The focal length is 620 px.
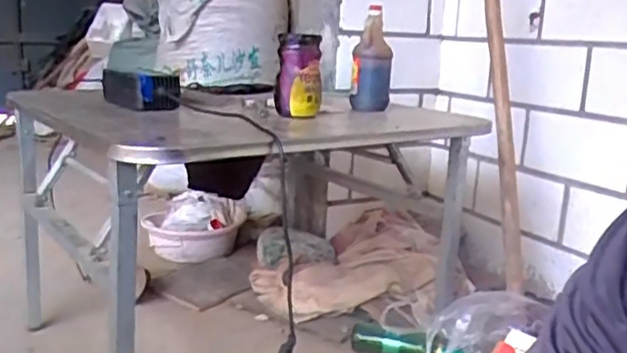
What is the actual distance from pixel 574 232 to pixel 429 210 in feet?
1.176

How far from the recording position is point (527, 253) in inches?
62.23

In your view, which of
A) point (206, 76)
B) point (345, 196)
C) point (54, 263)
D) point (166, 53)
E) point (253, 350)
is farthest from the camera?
point (206, 76)

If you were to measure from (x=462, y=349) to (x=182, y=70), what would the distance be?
1421 millimetres

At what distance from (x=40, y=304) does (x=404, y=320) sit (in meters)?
0.812

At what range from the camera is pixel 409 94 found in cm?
168.3

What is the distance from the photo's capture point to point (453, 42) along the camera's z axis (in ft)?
5.550

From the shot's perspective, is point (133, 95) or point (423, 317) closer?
point (133, 95)

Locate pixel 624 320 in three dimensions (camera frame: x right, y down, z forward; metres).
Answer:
(0.109, 0.051, 0.218)

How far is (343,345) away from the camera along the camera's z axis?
4.768 feet

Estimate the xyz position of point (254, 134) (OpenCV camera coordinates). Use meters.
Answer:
(-0.084, -0.060, 0.885)

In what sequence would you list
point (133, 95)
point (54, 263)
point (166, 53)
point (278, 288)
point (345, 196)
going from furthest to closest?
1. point (166, 53)
2. point (345, 196)
3. point (278, 288)
4. point (54, 263)
5. point (133, 95)

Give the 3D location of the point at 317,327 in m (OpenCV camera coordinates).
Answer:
(0.010, 0.363, 1.495)

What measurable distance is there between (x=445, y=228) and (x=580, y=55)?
511 mm

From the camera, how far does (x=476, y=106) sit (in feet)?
5.344

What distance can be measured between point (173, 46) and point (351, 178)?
83.4cm

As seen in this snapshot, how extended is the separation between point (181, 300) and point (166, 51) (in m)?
0.906

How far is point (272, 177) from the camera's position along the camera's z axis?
2.015m

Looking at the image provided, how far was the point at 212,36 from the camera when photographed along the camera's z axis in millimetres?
2017

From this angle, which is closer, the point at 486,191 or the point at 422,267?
the point at 422,267

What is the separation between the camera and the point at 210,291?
167.1 cm

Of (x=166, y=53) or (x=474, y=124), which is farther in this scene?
(x=166, y=53)

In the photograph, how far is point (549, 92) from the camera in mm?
1440
